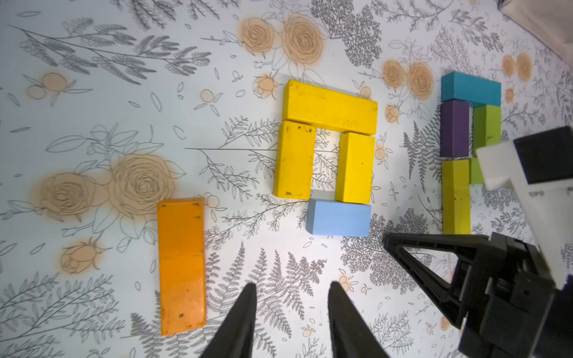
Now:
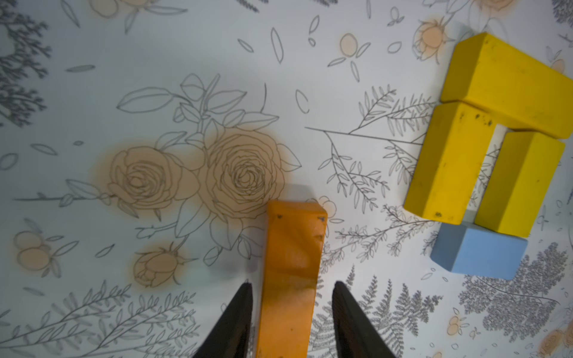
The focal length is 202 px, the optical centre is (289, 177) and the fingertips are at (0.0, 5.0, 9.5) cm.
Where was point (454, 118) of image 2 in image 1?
[283, 130]
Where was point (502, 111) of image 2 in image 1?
[318, 122]
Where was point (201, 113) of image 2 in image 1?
[107, 147]
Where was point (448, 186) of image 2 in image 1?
[290, 173]
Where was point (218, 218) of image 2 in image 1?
[126, 216]
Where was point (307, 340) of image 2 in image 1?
[204, 301]
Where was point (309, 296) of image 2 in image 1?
[198, 263]
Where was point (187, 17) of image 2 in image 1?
[92, 93]
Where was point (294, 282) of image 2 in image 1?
[183, 254]
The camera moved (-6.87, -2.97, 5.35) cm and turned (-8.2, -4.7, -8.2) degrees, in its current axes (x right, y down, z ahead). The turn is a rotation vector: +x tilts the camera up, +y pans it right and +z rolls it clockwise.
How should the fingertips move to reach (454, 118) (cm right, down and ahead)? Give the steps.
Match in image 1: (283, 130)
Lens distortion: small
Corrected for the turn = (283, 130) rotated by (8.2, 4.7, 8.2) degrees = (309, 99)
Shift in x = 309 − 454 = -145 px
Pixels from centre = 309 − 289 = 20 px
Depth = (focal length × move right − pixels from centre × move ahead) / shift = (202 × (-6.87) − 20 × 5.35) / (-145) = (-1387.74 − 107) / (-145) = -1494.74 / (-145) = 10.3 cm
Right of the camera = (x − centre x) × depth / focal length = (454 − 289) × 10.3 / 202 = 8.4 cm
Down from the camera = (y − centre y) × depth / focal length = (118 − 177) × 10.3 / 202 = -3.0 cm
From the fingertips = (right, down, depth) − fingertips = (8.4, -3.0, 10.3) − (0.0, 5.0, 9.5) = (8.4, -8.0, 0.8) cm
Is that point where the fingertips would close? no
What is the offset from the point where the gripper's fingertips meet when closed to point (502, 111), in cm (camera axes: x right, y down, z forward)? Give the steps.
Match in image 1: (318, 122)
Lens distortion: small
Corrected for the turn = (318, 122) rotated by (8.2, 4.7, 8.2) degrees = (347, 95)
Shift in x = 347 − 502 = -155 px
Pixels from centre = 347 − 289 = 58 px
Depth = (focal length × move right − pixels from centre × move ahead) / shift = (202 × (-6.87) − 58 × 5.35) / (-155) = (-1387.74 − 310.3) / (-155) = -1698.04 / (-155) = 11.0 cm
Right of the camera ≈ 11.7 cm
Down from the camera ≈ -3.4 cm
From the fingertips = (right, down, depth) − fingertips = (11.7, -3.4, 11.0) − (0.0, 5.0, 9.5) = (11.7, -8.4, 1.5) cm
Is that point where the fingertips would close? no
